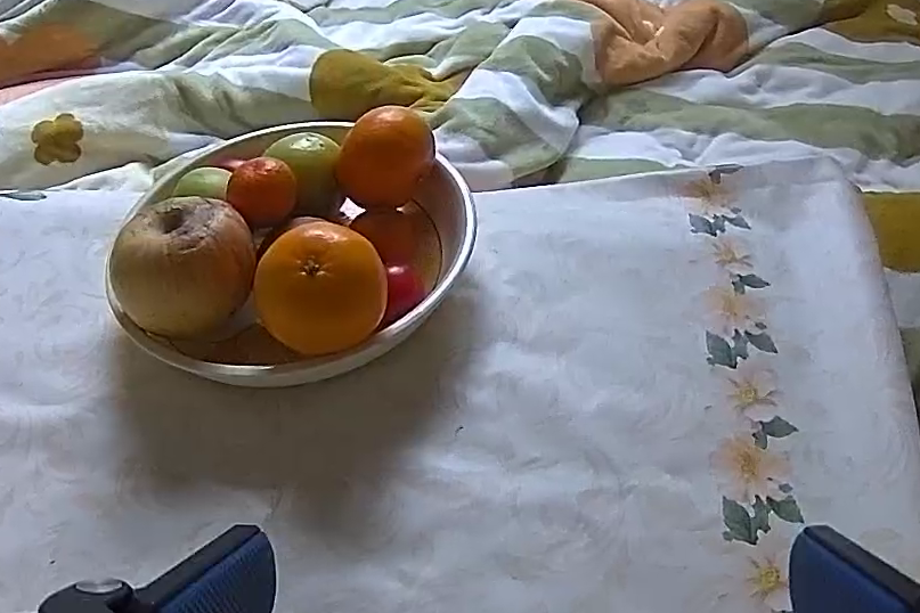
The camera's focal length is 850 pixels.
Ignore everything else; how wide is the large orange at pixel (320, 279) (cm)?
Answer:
5.9 cm.
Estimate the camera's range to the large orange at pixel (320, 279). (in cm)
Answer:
34.3 cm.
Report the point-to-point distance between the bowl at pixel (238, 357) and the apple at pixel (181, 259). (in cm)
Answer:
6.2 cm.
